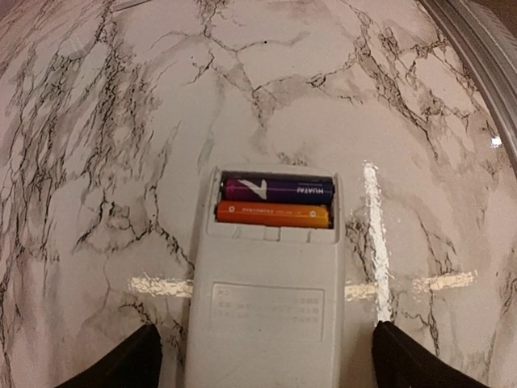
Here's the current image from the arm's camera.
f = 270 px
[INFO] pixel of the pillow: No pillow visible
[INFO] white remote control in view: Yep
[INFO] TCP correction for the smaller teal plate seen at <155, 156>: Smaller teal plate not visible
